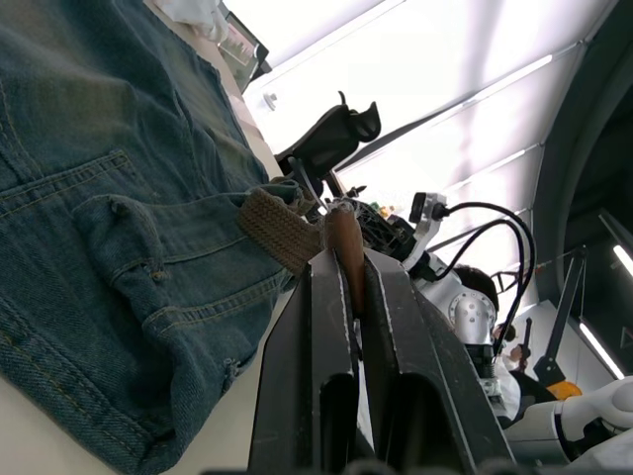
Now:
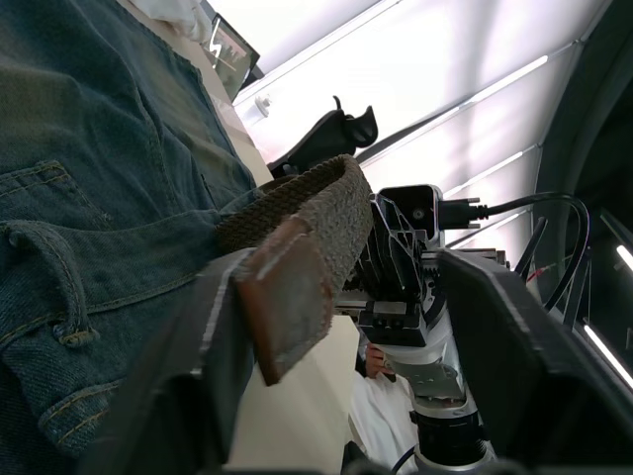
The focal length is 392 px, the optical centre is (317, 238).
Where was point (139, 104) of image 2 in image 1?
[176, 102]
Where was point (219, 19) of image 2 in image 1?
[231, 16]
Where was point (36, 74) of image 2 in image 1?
[104, 81]
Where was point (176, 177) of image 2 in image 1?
[204, 166]
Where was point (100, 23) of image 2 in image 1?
[139, 31]
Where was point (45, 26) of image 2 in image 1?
[107, 39]
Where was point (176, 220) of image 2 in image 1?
[209, 200]
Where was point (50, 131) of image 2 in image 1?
[117, 126]
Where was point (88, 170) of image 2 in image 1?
[143, 158]
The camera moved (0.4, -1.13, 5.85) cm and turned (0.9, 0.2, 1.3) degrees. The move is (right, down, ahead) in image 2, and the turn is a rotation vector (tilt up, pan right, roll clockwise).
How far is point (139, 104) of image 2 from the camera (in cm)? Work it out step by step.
Same point in image 1: (176, 102)
Lens distortion: small
With the camera's turn undone = (176, 102) rotated by (-0.9, -0.2, -1.3) degrees = (172, 112)
Parallax in x = 172 - 139 = 33 px
Pixels from centre = 172 - 317 = -145 px
Depth = (focal length × move right - pixels from centre × move ahead) / parallax = (392 × 0.4 - (-145) × 5.85) / 33 = (156.8 - (-848.25)) / 33 = 1005.05 / 33 = 30.5 cm
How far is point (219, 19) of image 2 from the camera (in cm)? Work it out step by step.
Same point in image 1: (231, 16)
Lens distortion: small
With the camera's turn undone = (231, 16) rotated by (-0.9, -0.2, -1.3) degrees = (225, 26)
Parallax in y = 26 - 19 = 7 px, too small to triangulate
Depth by eye ≈ 87.0 cm
